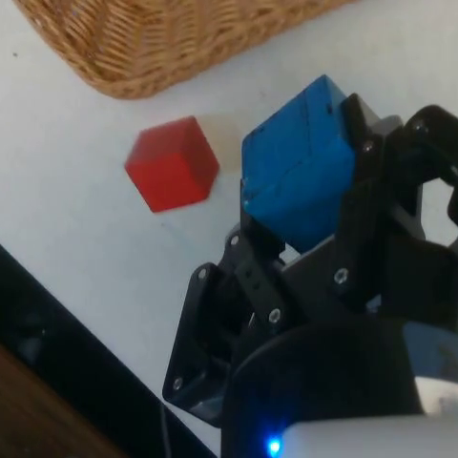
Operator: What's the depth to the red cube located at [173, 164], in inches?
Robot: approximately 16.6 inches
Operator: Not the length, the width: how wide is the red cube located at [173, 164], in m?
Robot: approximately 0.067 meters
